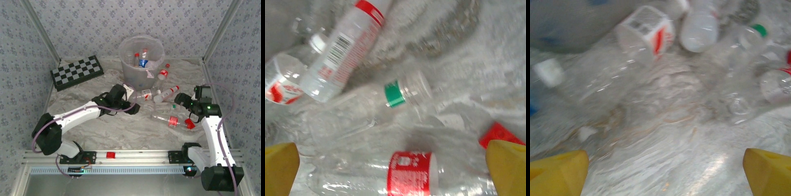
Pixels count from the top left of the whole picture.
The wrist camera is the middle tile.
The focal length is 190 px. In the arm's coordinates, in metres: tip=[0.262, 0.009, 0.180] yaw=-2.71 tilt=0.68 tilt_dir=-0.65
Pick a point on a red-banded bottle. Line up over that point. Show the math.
Red-banded bottle: pixel (410, 175)
Going straight down, the gripper lands at: (438, 122)
Offset right in the picture ≈ -0.023 m
Offset up in the picture ≈ -0.049 m
Picture right, in the arm's axes = (cos(yaw), sin(yaw)) = (cos(-2.71), sin(-2.71)) = (-0.908, -0.418)
Picture up, in the arm's axes = (-sin(yaw), cos(yaw)) = (0.418, -0.908)
Move = offset right * picture right + offset up * picture up = -0.023 * (-0.908, -0.418) + (-0.049) * (0.418, -0.908) = (0.000, 0.054) m
Target = tip + move = (0.262, 0.009) + (0.000, 0.054) = (0.262, 0.063) m
Distance to move = sqrt(0.000^2 + 0.054^2) = 0.054 m
Lined up before moving (within 0.02 m)? 0.054 >= 0.02, so no
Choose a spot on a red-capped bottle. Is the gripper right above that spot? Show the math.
Red-capped bottle: pixel (356, 35)
Going straight down, the gripper lands at: (438, 122)
Offset right in the picture ≈ -0.090 m
Offset up in the picture ≈ 0.113 m
Picture right, in the arm's axes = (cos(yaw), sin(yaw)) = (cos(-2.71), sin(-2.71)) = (-0.908, -0.418)
Picture up, in the arm's axes = (-sin(yaw), cos(yaw)) = (0.418, -0.908)
Move = offset right * picture right + offset up * picture up = -0.090 * (-0.908, -0.418) + 0.113 * (0.418, -0.908) = (0.129, -0.065) m
Target = tip + move = (0.262, 0.009) + (0.129, -0.065) = (0.391, -0.056) m
Distance to move = sqrt(0.129^2 + (-0.065)^2) = 0.144 m
Lined up (within 0.02 m)? 0.144 >= 0.02, so no
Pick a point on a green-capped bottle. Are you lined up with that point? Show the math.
Green-capped bottle: pixel (397, 94)
Going straight down, the gripper lands at: (438, 122)
Offset right in the picture ≈ -0.038 m
Offset up in the picture ≈ 0.035 m
Picture right, in the arm's axes = (cos(yaw), sin(yaw)) = (cos(-2.71), sin(-2.71)) = (-0.908, -0.418)
Picture up, in the arm's axes = (-sin(yaw), cos(yaw)) = (0.418, -0.908)
Move = offset right * picture right + offset up * picture up = -0.038 * (-0.908, -0.418) + 0.035 * (0.418, -0.908) = (0.049, -0.016) m
Target = tip + move = (0.262, 0.009) + (0.049, -0.016) = (0.311, -0.007) m
Distance to move = sqrt(0.049^2 + (-0.016)^2) = 0.052 m
Lined up (within 0.02 m)? 0.052 >= 0.02, so no
